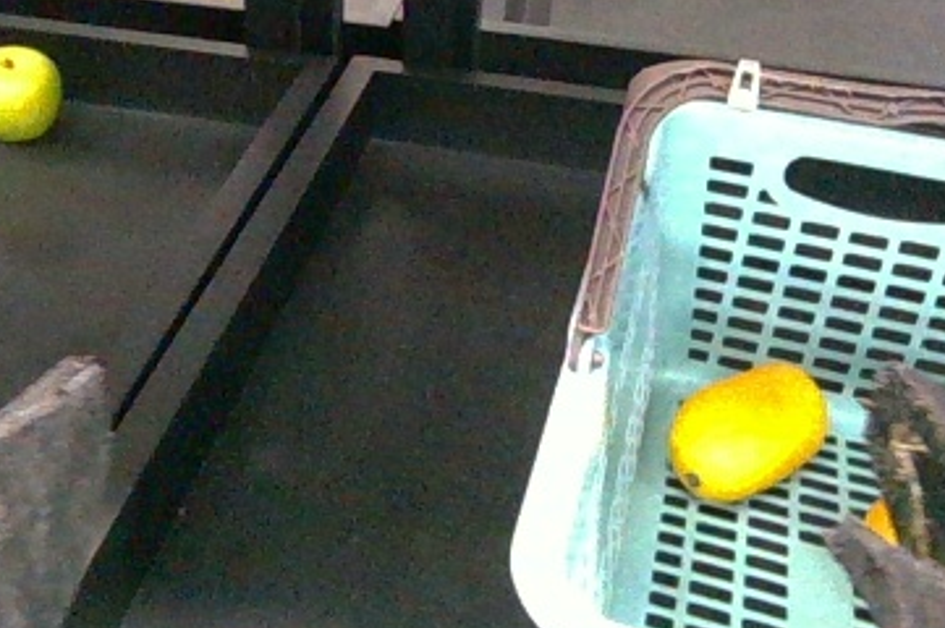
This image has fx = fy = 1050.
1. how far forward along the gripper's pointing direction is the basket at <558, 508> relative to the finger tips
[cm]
17.5 cm.
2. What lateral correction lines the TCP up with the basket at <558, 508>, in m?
Right: 0.051 m.
